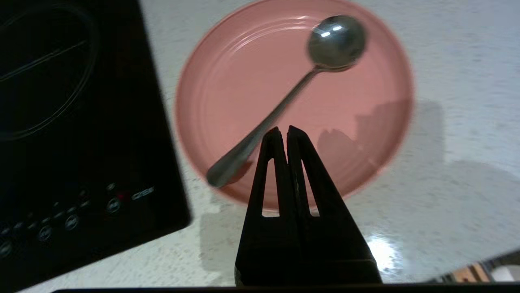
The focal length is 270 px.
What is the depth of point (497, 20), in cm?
22.6
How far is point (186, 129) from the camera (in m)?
0.243
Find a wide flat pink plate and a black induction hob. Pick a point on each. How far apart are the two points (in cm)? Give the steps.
Wide flat pink plate: at (243, 81), depth ≈ 25.1 cm
Black induction hob: at (73, 121), depth ≈ 27.6 cm
Difference in the image plane ≈ 18.4 cm
Depth difference = 27.6 - 25.1 = 2.5 cm
Distance = √(difference in the image plane² + depth difference²) = √(18.4² + 2.5²) = 18.6 cm
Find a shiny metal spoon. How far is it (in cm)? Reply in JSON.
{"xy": [284, 101], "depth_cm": 23.9}
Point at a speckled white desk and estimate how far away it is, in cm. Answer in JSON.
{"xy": [447, 73], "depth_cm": 22.3}
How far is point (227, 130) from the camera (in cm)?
24.2
